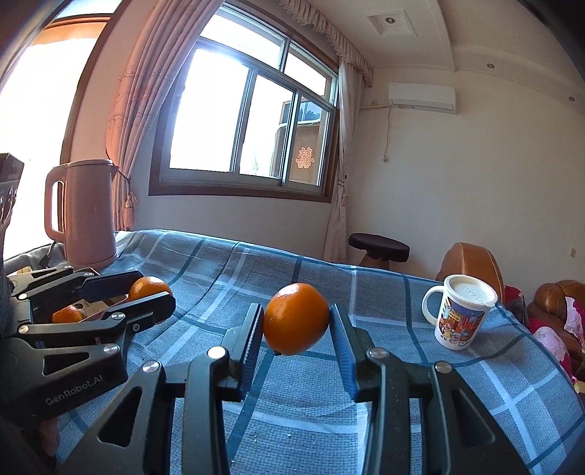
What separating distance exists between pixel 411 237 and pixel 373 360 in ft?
7.942

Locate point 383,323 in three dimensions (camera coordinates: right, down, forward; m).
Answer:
(0.143, 0.116, 0.332)

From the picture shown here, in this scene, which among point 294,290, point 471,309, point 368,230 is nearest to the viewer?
point 294,290

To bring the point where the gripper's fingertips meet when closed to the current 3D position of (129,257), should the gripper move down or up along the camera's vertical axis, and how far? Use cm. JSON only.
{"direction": "up", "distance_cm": 2.5}

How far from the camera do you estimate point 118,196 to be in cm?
79.4

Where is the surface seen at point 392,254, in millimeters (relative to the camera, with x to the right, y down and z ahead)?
(856, 28, 1844)

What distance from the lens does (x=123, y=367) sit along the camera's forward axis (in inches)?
2.56

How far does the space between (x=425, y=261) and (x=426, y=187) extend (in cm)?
77.5

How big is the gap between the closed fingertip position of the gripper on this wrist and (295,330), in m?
0.023

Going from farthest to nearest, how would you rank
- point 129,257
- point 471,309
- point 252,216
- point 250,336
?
point 252,216 > point 129,257 > point 471,309 > point 250,336

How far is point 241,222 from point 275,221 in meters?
0.353

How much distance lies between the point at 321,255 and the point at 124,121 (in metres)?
2.262

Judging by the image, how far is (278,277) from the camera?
1.288 feet

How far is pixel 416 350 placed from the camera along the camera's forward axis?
266 mm

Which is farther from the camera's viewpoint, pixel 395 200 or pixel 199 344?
pixel 395 200

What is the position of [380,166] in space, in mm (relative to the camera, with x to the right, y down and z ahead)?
(958, -961, 2261)

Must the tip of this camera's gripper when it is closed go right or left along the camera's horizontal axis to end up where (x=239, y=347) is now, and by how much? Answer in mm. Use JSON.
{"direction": "left", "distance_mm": 23}

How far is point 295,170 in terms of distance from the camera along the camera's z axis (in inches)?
79.63

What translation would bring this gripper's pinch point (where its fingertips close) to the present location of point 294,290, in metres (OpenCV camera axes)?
(-0.001, -0.016, -0.012)

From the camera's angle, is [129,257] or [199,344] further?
[129,257]

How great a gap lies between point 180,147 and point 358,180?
195.3cm

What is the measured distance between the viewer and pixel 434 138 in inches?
71.41

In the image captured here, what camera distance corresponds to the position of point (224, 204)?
140.8cm

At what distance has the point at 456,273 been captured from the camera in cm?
107.4

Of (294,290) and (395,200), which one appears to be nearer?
(294,290)

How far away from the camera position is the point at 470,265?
958mm

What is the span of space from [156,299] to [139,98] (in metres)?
1.152
